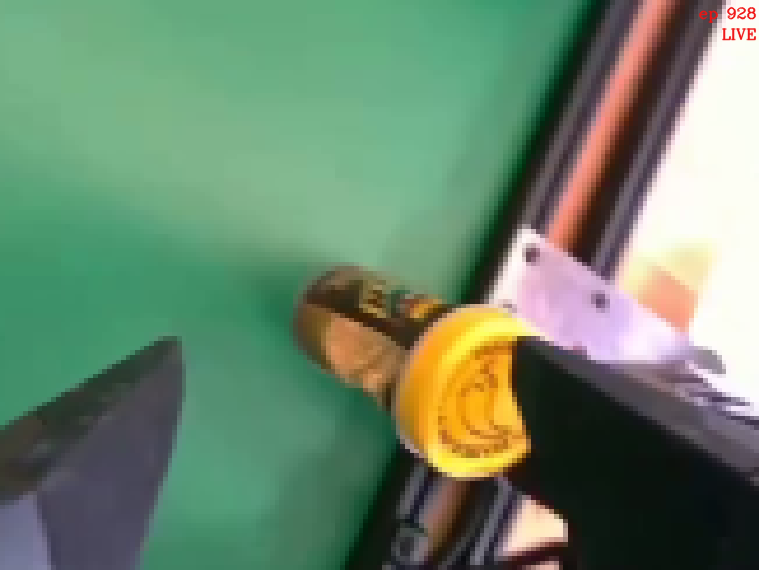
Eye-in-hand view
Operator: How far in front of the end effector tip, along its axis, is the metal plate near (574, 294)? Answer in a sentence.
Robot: Counting only the direction the gripper points, the metal plate near (574, 294) is ahead of the jaw tips by 14.6 centimeters.
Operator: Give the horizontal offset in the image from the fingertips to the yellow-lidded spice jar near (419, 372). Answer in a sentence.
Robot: The off-center distance of the yellow-lidded spice jar near (419, 372) from the gripper centerline is 2.3 centimeters to the right.
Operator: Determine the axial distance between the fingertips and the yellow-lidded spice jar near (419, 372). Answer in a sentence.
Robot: The remaining forward travel before the fingers are even with the yellow-lidded spice jar near (419, 372) is 4.6 centimeters.
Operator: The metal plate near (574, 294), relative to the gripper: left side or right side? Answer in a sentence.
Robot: Aligning the TCP with the metal plate near (574, 294) requires a shift to the right.
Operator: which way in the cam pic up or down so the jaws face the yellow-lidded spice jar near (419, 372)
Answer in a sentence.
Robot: From the wrist cam's viewpoint, getting the tool on the yellow-lidded spice jar near (419, 372) means going down.
